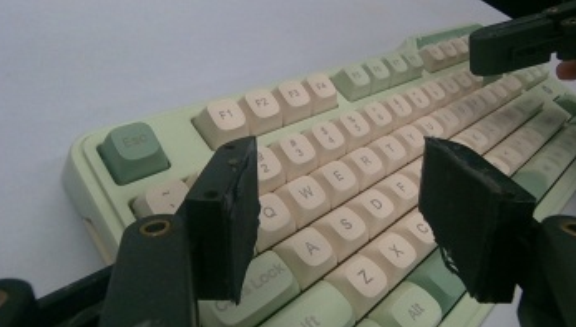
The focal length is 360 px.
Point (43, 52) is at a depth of 205 mm.
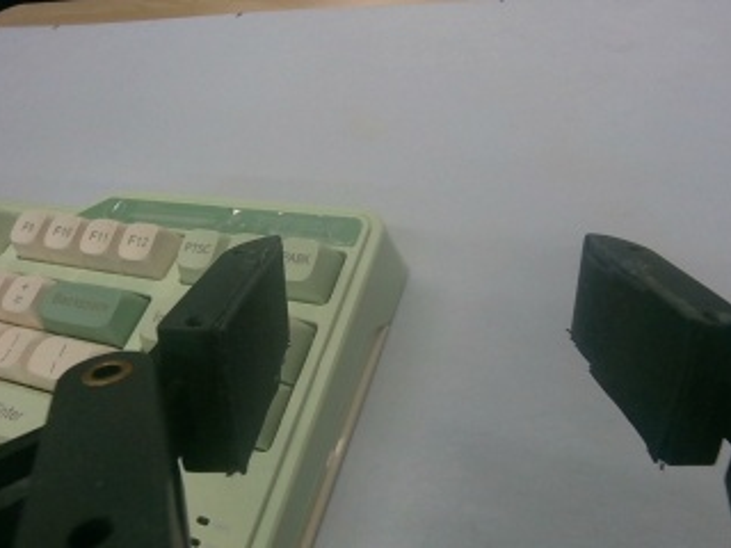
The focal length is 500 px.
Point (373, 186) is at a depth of 228 mm.
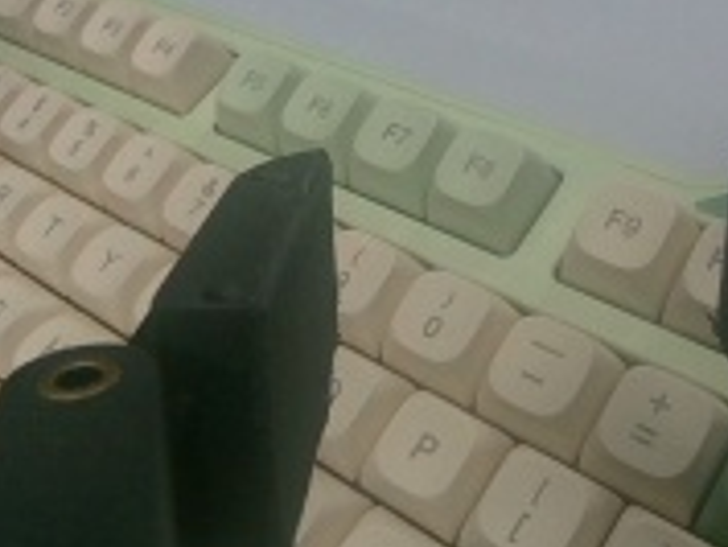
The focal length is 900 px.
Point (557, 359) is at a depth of 132 mm.
